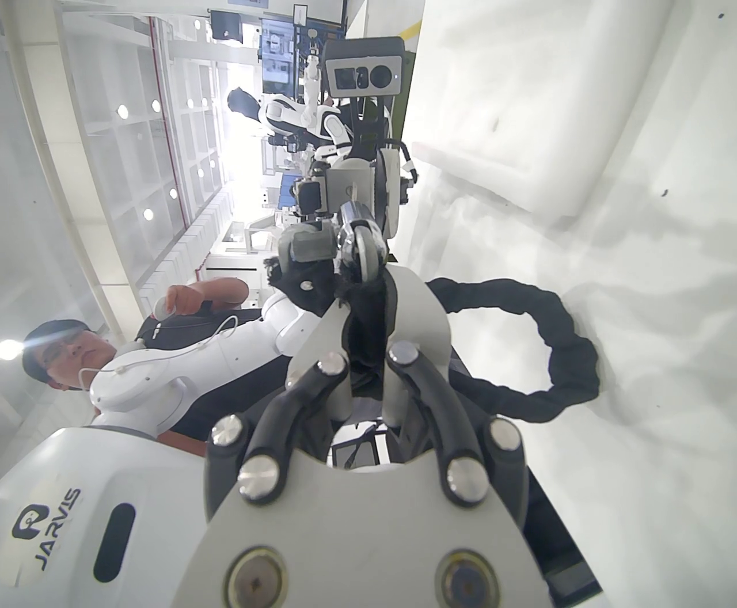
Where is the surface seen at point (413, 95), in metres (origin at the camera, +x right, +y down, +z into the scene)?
(0.084, -0.354, 0.479)

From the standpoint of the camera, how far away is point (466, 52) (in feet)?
1.003

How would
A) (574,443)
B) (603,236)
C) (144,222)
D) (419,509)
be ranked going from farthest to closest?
(144,222) → (574,443) → (603,236) → (419,509)

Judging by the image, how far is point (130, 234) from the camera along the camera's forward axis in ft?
14.289

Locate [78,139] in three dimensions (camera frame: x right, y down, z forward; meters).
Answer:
(-3.576, -1.919, 3.092)

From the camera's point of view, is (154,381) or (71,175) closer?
(154,381)

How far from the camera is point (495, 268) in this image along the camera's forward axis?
299mm

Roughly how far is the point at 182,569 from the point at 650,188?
0.503 meters

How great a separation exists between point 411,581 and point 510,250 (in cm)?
28.6

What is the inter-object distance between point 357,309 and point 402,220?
475 millimetres

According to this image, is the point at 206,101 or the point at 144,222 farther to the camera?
the point at 206,101

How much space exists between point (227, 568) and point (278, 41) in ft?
18.149

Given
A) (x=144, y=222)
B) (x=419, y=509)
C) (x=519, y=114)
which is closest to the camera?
(x=419, y=509)

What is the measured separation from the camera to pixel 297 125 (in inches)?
76.55

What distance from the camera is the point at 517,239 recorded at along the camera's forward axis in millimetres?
268

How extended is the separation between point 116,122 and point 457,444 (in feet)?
19.644

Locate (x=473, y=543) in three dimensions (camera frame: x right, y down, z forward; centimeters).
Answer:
(2.0, 4.6, 4.8)

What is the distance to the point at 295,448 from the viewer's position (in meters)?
0.066

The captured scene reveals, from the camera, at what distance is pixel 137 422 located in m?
0.405

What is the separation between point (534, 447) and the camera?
24.7 cm

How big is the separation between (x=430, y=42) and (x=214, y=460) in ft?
1.915

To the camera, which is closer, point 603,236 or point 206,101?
point 603,236

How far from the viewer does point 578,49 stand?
151 mm
